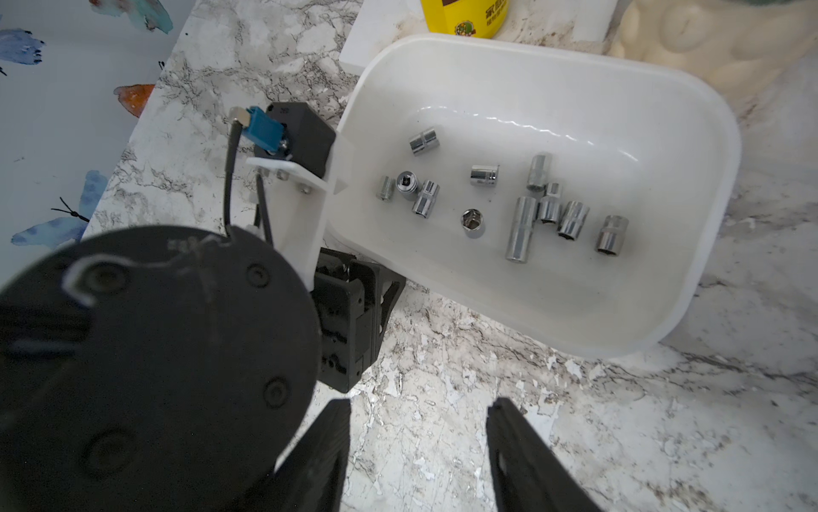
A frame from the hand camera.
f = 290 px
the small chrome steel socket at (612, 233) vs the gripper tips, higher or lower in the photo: higher
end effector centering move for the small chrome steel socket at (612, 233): 6 in right; 0 in up
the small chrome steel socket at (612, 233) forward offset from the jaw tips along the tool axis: 5 in
